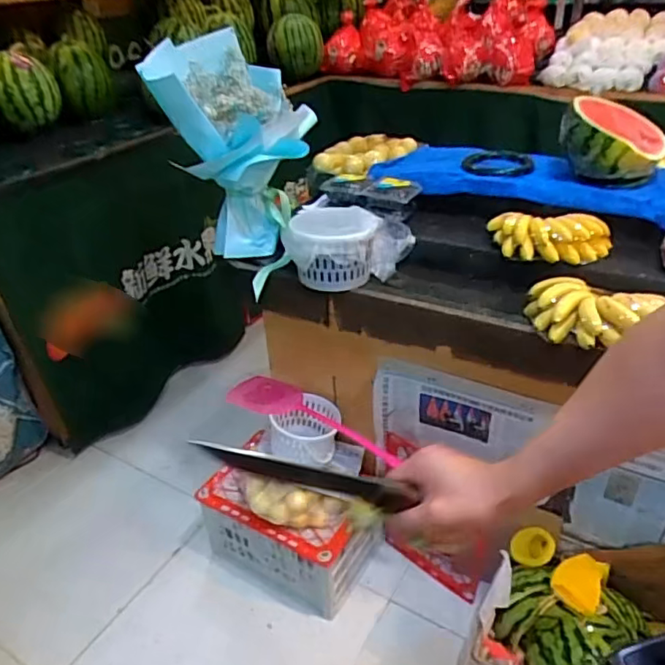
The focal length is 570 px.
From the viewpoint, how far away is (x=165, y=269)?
2.250 metres

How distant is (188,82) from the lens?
123.4 centimetres

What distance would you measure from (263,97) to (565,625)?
1.273 m

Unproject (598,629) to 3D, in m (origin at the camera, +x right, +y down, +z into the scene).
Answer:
(0.546, 0.611, 1.176)

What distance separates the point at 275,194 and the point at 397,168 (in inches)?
11.75

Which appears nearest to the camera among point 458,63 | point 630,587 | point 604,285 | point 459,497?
point 459,497

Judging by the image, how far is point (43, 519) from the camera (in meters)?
1.885

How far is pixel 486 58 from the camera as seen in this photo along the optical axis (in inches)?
95.63

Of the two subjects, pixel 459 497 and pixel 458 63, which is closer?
pixel 459 497

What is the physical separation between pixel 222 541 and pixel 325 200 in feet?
3.310

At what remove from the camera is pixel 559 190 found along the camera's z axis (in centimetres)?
116.6

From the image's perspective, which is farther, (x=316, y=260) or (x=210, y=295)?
(x=210, y=295)

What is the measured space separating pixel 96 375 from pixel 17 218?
0.633 m

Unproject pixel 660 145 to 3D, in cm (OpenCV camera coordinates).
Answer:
(65.2, -37.0, 113.5)

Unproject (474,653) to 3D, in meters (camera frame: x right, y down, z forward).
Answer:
(0.290, 0.656, 1.170)

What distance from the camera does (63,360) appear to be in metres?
2.034

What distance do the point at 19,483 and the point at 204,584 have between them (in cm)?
85.7

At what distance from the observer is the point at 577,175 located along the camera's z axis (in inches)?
45.24

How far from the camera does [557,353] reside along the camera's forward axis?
95.9 cm

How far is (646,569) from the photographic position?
1.235 m

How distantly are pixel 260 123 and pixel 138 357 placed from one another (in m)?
1.259

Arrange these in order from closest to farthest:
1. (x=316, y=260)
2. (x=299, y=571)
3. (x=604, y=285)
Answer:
(x=604, y=285)
(x=316, y=260)
(x=299, y=571)
